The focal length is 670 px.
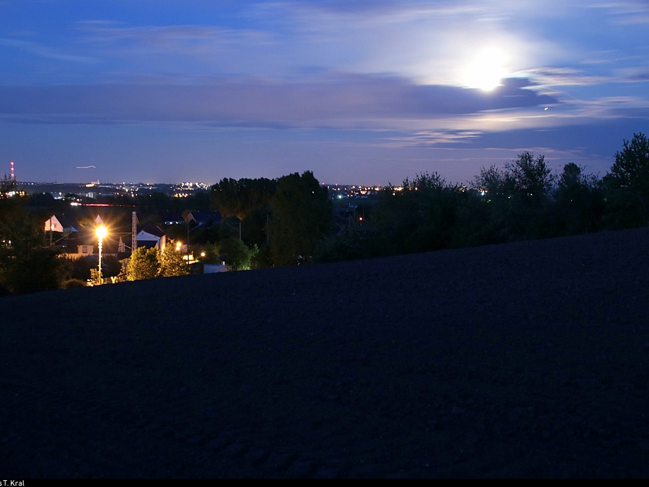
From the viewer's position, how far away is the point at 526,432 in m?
6.24

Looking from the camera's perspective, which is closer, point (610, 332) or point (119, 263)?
point (610, 332)

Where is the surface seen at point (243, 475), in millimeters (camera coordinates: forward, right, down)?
(5776, -703, 2003)

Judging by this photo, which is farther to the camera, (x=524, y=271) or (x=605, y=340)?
(x=524, y=271)

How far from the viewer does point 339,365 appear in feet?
31.1

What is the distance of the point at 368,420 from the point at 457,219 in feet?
99.3

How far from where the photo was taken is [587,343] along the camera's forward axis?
9.56 metres

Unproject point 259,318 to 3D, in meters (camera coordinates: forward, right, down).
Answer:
(14.12, -1.37, 1.59)

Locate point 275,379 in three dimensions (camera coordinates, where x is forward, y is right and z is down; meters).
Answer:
(8.95, -0.66, 1.81)

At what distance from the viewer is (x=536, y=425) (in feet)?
21.0

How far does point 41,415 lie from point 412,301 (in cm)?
863

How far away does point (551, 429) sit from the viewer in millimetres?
6280

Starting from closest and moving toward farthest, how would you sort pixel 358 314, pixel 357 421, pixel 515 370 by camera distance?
1. pixel 357 421
2. pixel 515 370
3. pixel 358 314

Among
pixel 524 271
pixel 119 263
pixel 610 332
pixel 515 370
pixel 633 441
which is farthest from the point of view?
pixel 119 263

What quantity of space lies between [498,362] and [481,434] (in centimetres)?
277

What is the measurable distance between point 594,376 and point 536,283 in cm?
757

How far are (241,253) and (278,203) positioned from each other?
1154cm

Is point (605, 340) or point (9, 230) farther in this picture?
point (9, 230)

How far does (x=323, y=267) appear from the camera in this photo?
2380 centimetres

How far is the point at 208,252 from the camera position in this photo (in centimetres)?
6349

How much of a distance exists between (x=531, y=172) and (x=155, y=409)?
3307 centimetres

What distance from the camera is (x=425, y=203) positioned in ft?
125

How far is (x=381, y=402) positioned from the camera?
24.8ft
